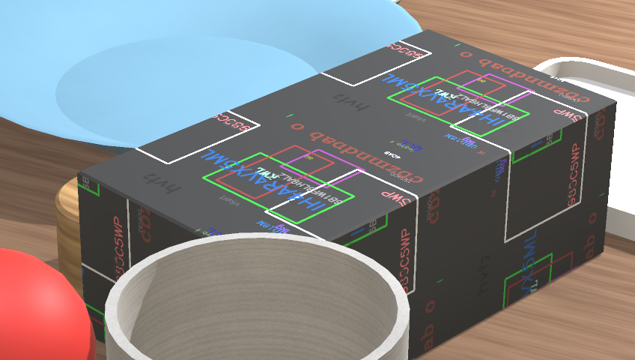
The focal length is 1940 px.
[INFO] lens-to-box seen at (379, 180) distance (millimeters): 604
[INFO] the plate seen at (171, 59) camera distance (millimeters): 822
[INFO] depth at the point at (316, 69) (millimeters): 815
[INFO] line length the plate seen at (171, 59) to the box seen at (379, 180) (millimeters): 239
[INFO] camera range to the point at (100, 226) (millimeters): 608
